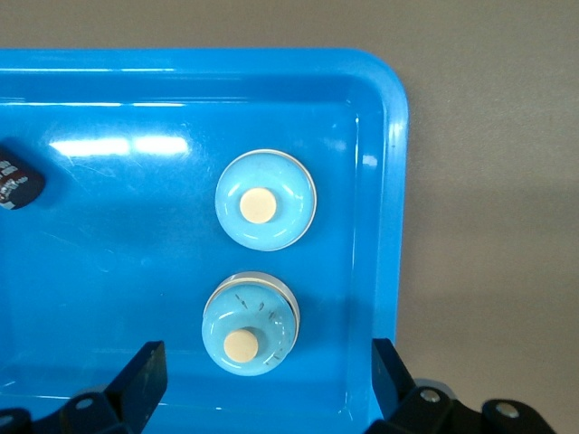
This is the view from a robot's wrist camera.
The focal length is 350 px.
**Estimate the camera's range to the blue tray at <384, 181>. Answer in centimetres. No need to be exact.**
around 20 centimetres

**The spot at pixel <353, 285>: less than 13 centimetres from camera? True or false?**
false

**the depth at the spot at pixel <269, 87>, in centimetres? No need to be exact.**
around 21 centimetres

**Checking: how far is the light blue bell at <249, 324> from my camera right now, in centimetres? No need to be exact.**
around 20 centimetres

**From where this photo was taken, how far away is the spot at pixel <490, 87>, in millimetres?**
around 215 millimetres

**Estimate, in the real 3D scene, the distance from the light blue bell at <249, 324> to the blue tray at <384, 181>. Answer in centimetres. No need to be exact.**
around 11 centimetres

